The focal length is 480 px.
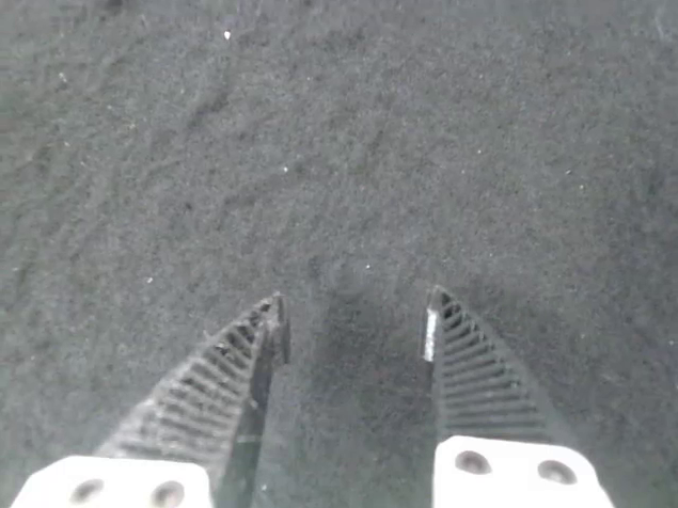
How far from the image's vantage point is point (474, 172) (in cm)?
14.6

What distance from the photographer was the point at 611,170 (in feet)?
0.480

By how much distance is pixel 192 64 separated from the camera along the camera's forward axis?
149 millimetres

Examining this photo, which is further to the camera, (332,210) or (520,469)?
(332,210)

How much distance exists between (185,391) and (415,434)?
7.3 cm

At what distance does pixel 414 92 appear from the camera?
0.149 m

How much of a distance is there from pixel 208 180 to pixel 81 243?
1.64 inches

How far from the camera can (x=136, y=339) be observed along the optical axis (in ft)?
0.465

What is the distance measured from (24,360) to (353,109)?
0.401ft

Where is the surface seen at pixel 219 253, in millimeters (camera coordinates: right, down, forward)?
(-36, 0, 144)

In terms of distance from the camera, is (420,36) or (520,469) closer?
(520,469)

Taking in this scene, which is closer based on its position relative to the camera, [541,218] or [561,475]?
[561,475]

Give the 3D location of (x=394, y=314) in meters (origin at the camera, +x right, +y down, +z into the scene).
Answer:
(0.016, 0.018, 0.142)

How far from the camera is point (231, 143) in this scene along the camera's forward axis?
0.481 ft

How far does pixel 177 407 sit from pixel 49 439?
7.7 centimetres

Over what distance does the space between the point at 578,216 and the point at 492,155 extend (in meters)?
0.031

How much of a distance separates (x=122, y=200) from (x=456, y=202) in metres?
0.100

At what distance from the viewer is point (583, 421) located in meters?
0.139

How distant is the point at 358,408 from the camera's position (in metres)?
0.140

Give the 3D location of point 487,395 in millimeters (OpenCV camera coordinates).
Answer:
(28, 27, 94)

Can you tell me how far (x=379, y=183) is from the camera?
0.146m
